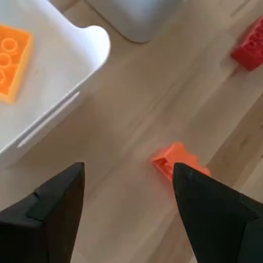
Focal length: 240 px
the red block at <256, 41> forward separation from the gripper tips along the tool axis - 196 mm
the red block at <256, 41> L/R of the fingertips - Right
